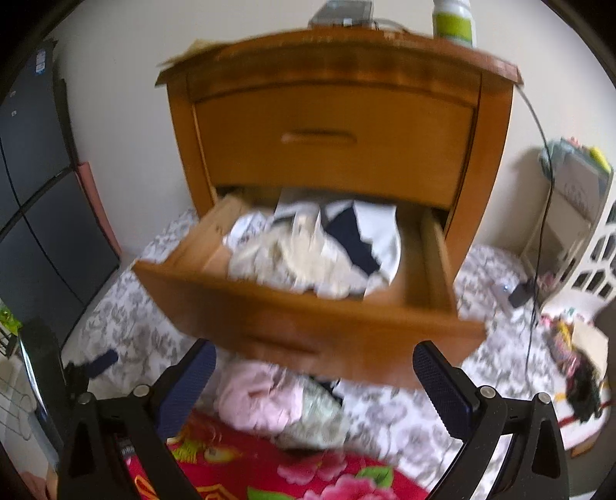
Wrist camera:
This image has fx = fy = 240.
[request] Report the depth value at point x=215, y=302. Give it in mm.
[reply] Roughly 212 millimeters.
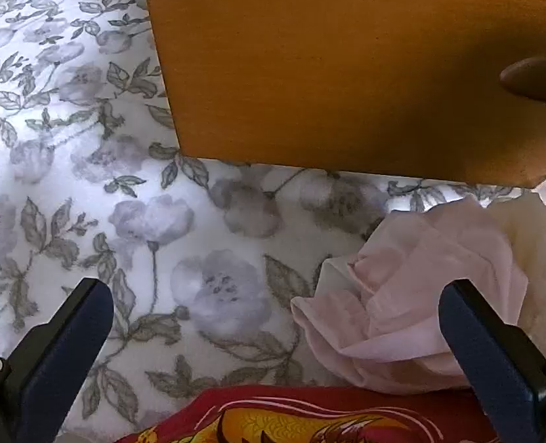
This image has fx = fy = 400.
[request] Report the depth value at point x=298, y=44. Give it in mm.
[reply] Roughly 138 millimeters.
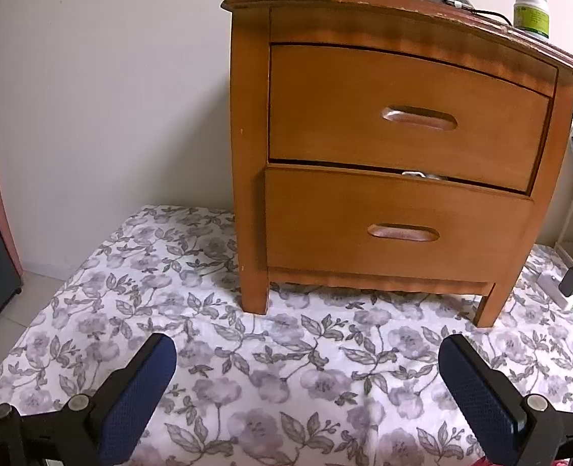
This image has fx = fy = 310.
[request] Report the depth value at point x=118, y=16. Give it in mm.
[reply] Roughly 611 millimeters.
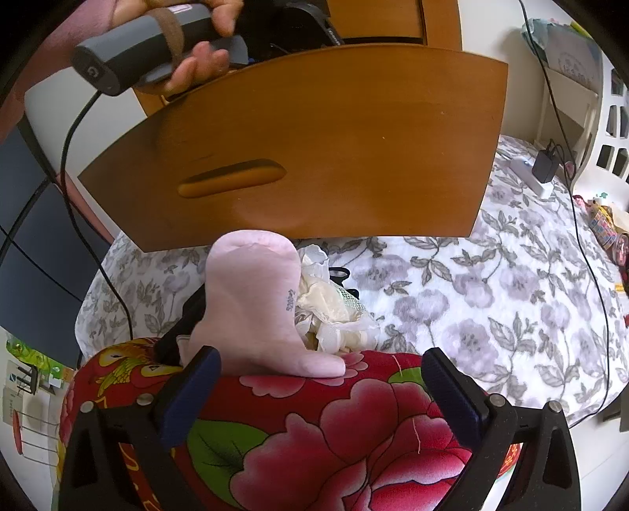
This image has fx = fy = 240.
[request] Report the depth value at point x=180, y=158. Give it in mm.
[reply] Roughly 144 millimeters.
